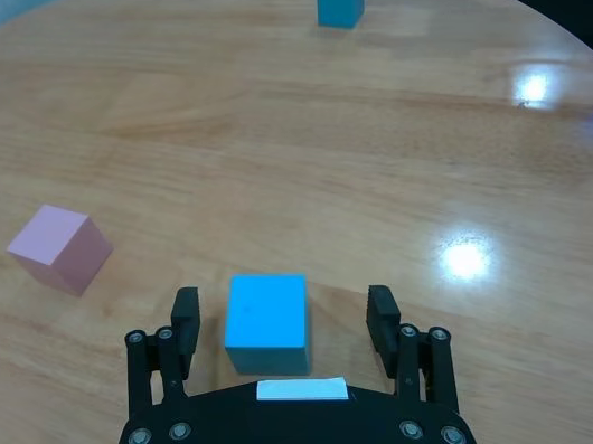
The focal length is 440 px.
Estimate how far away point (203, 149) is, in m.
0.282
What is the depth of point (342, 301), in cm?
19.8
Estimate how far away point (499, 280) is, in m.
0.192
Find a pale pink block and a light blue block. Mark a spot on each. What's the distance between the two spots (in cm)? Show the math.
Pale pink block: pixel (59, 248), depth ≈ 20.5 cm
Light blue block: pixel (266, 322), depth ≈ 16.3 cm
Gap across the image ≈ 9.8 cm
Depth gap = 20.5 - 16.3 = 4.2 cm
Total distance = √(gap across the image² + depth gap²) = √(9.8² + 4.2²) = 10.7 cm
